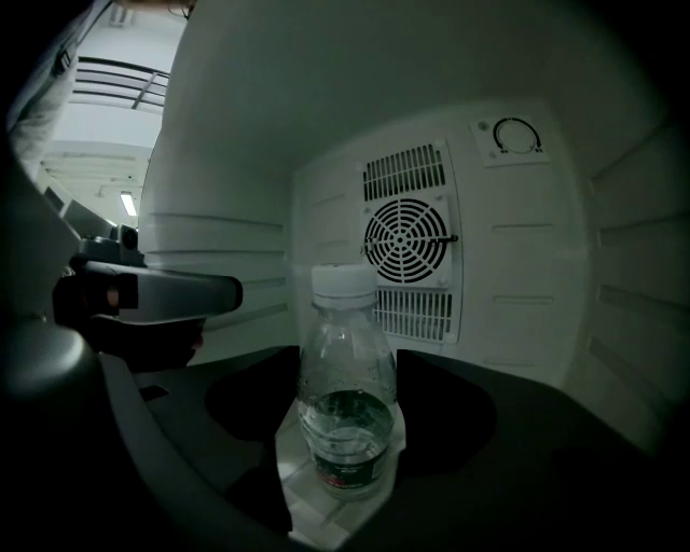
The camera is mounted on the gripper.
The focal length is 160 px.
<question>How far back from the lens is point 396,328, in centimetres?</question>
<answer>Roughly 15.9 cm</answer>
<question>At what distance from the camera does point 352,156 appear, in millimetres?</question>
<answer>Roughly 178 mm</answer>
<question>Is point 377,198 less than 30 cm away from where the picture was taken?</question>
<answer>Yes</answer>
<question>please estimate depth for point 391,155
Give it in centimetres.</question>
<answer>Roughly 15.0 cm</answer>
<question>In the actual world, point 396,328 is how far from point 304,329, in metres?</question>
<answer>Roughly 0.148 m</answer>
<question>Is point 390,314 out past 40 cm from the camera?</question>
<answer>No</answer>
